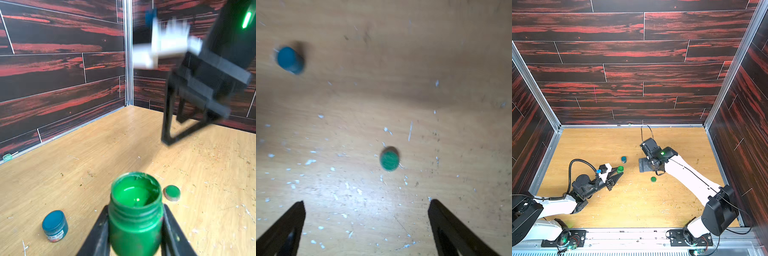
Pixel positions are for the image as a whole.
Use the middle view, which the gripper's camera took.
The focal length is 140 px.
| finger-to-green lid at (389, 159) gap | 15 cm. |
